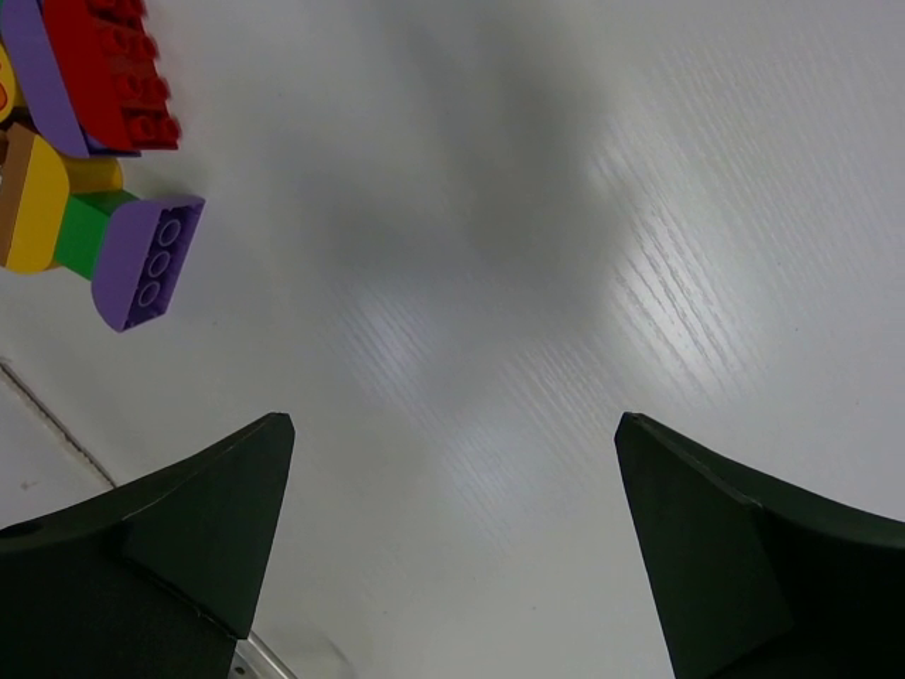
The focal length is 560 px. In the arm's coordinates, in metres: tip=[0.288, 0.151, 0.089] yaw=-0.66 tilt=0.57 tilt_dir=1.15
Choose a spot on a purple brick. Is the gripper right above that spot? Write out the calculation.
Purple brick: at (142, 262)
Going straight down, the gripper lands at: (489, 324)
Gap right in the image ≈ -0.144 m
Gap up in the image ≈ 0.030 m
Image right, in the arm's axes = (cos(yaw), sin(yaw)) = (cos(-0.66), sin(-0.66)) = (0.790, -0.613)
Image up, in the arm's axes = (-sin(yaw), cos(yaw)) = (0.613, 0.790)
Move = gap right × image right + gap up × image up = -0.144 × (0.790, -0.613) + 0.030 × (0.613, 0.790) = (-0.095, 0.112) m
Goal = tip + move = (0.288, 0.151) + (-0.095, 0.112) = (0.193, 0.263) m
Distance to move = √((-0.095)² + 0.112²) = 0.147 m
Lined up (within 0.02 m)? 0.147 ≥ 0.02, so no
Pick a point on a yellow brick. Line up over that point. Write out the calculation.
Yellow brick: at (36, 198)
Going straight down, the gripper lands at: (489, 324)
Gap right in the image ≈ -0.186 m
Gap up in the image ≈ 0.056 m
Image right, in the arm's axes = (cos(yaw), sin(yaw)) = (cos(-0.66), sin(-0.66)) = (0.790, -0.613)
Image up, in the arm's axes = (-sin(yaw), cos(yaw)) = (0.613, 0.790)
Move = gap right × image right + gap up × image up = -0.186 × (0.790, -0.613) + 0.056 × (0.613, 0.790) = (-0.113, 0.158) m
Goal = tip + move = (0.288, 0.151) + (-0.113, 0.158) = (0.175, 0.309) m
Distance to move = √((-0.113)² + 0.158²) = 0.194 m
Lined up already (within 0.02 m)? 0.194 ≥ 0.02, so no
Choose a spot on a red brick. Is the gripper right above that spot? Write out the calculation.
Red brick: at (106, 71)
Going straight down, the gripper lands at: (489, 324)
Gap right in the image ≈ -0.144 m
Gap up in the image ≈ 0.102 m
Image right, in the arm's axes = (cos(yaw), sin(yaw)) = (cos(-0.66), sin(-0.66)) = (0.790, -0.613)
Image up, in the arm's axes = (-sin(yaw), cos(yaw)) = (0.613, 0.790)
Move = gap right × image right + gap up × image up = -0.144 × (0.790, -0.613) + 0.102 × (0.613, 0.790) = (-0.051, 0.169) m
Goal = tip + move = (0.288, 0.151) + (-0.051, 0.169) = (0.237, 0.320) m
Distance to move = √((-0.051)² + 0.169²) = 0.177 m
Lined up (within 0.02 m)? 0.177 ≥ 0.02, so no
